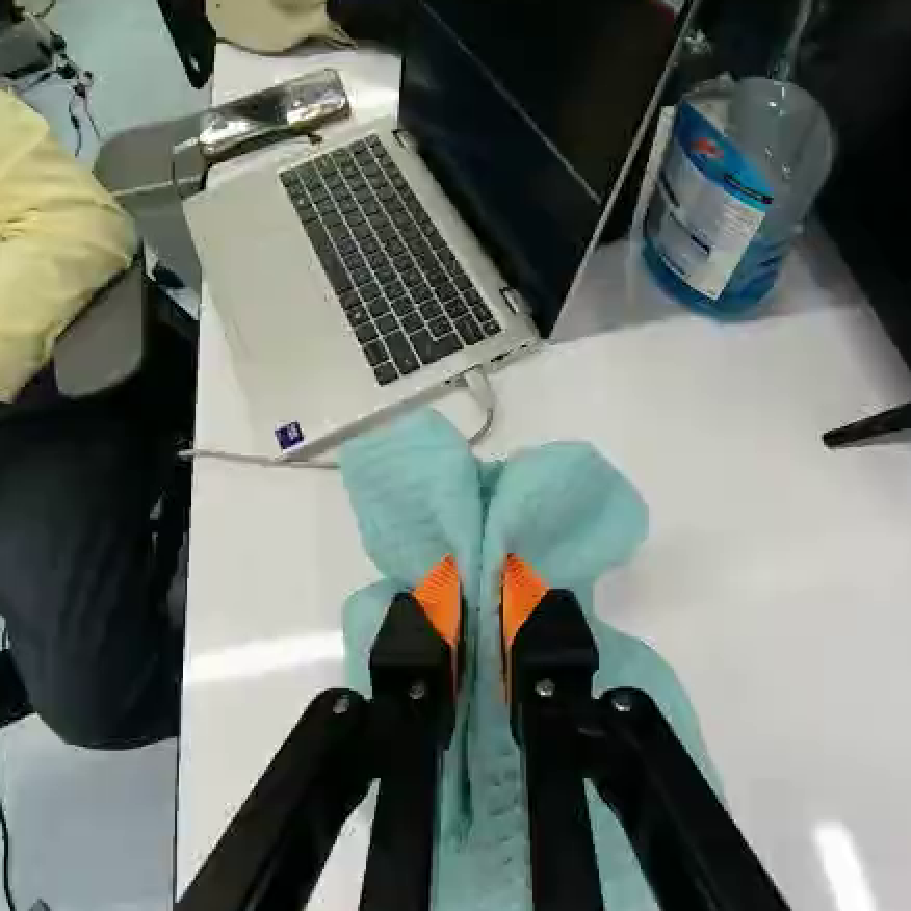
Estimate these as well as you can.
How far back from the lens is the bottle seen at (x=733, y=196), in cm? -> Approx. 30.3 centimetres.
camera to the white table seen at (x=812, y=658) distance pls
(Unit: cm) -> Approx. 28.5 centimetres.
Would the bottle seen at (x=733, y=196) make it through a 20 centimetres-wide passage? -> Yes.
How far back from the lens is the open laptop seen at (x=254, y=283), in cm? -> Approx. 42.4 centimetres.
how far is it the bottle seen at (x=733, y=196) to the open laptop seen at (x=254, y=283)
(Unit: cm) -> Approx. 36.8 centimetres.
